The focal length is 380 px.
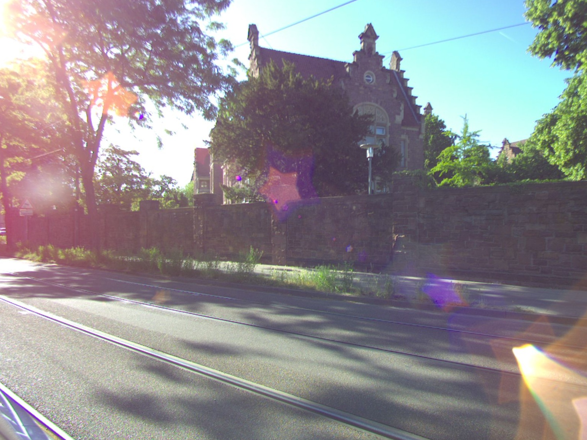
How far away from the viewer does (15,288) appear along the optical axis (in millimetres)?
10484

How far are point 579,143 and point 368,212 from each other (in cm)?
940

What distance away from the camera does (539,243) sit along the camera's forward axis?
8254mm

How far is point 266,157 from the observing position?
60.9 ft

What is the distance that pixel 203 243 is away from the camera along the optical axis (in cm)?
1641

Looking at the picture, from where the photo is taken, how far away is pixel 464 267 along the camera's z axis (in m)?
9.31

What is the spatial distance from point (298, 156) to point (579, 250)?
1203cm

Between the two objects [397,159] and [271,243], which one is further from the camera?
[397,159]

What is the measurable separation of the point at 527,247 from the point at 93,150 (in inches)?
598

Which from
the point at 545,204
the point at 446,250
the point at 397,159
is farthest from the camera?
the point at 397,159

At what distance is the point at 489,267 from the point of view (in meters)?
8.92

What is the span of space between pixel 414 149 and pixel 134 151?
107 ft

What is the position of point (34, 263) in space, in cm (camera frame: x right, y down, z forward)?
(-1262, 205, 1914)

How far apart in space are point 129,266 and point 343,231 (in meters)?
7.53

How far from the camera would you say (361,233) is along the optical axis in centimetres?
1136

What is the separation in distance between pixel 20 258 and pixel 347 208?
19229mm

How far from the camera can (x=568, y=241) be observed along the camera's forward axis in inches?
309

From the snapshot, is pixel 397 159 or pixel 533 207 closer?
pixel 533 207

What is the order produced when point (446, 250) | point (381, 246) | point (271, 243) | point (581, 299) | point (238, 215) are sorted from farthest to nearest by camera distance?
point (238, 215) > point (271, 243) > point (381, 246) > point (446, 250) > point (581, 299)

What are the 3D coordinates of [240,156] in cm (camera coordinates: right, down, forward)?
(-256, -303, 1884)

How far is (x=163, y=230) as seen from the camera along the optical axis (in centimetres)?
1871

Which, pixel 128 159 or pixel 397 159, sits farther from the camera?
pixel 128 159

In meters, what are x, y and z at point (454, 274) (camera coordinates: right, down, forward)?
(4.08, 1.35, 9.40)
